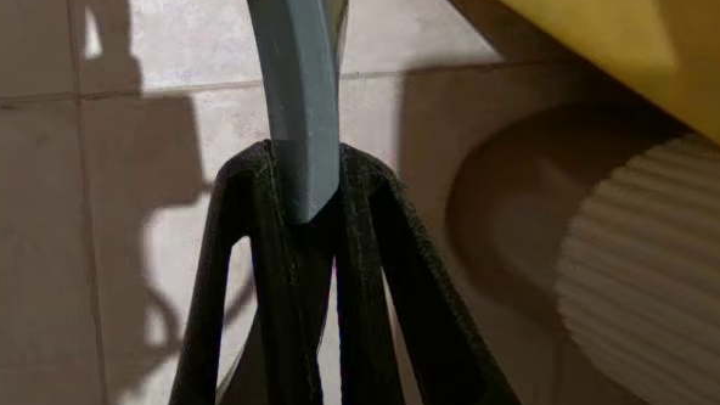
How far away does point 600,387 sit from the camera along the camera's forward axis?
594 millimetres

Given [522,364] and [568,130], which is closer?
[568,130]

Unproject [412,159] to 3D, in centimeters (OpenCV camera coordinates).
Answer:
(2.8, -2.5, 46.2)

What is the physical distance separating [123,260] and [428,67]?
0.200 m

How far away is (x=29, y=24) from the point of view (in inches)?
13.41

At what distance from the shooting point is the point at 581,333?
15.61 inches

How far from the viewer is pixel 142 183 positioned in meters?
0.386

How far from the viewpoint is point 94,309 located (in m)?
0.392

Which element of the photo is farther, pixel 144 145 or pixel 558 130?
pixel 558 130

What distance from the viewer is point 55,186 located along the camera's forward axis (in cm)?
36.5

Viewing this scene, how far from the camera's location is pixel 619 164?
384mm

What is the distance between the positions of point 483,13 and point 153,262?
232 millimetres

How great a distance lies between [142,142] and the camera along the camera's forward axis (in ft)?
1.250

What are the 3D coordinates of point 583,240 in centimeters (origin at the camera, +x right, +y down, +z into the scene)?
(10.0, 1.7, 37.7)

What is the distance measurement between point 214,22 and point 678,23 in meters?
0.207

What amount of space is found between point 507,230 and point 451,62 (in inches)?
4.03

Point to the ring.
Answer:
[303,5]
